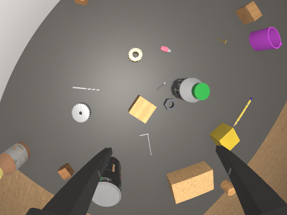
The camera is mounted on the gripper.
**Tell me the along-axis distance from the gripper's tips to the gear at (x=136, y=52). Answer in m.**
0.233 m.

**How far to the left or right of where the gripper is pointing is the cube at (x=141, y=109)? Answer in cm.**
Left by 4.4 cm.

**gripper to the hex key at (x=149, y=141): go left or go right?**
Left.

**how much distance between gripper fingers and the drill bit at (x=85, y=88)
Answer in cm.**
27.1 cm.

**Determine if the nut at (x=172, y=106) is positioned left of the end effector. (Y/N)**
N.

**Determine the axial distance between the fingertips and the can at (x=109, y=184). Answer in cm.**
8.1 cm.

